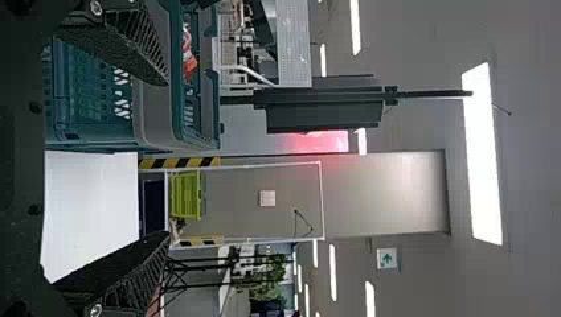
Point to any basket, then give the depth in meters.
[142, 124], 0.3 m
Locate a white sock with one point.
This photo doesn't show any white sock.
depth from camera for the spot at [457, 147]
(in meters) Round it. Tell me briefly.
Roughly 2.3 m from the viewpoint.
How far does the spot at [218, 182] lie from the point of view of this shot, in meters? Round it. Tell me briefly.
2.3 m or so.
